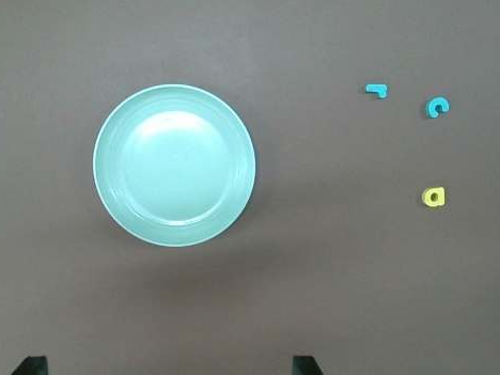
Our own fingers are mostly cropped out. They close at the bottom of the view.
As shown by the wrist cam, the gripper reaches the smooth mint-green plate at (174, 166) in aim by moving up.
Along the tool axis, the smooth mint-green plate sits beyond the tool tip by 36.6 cm.
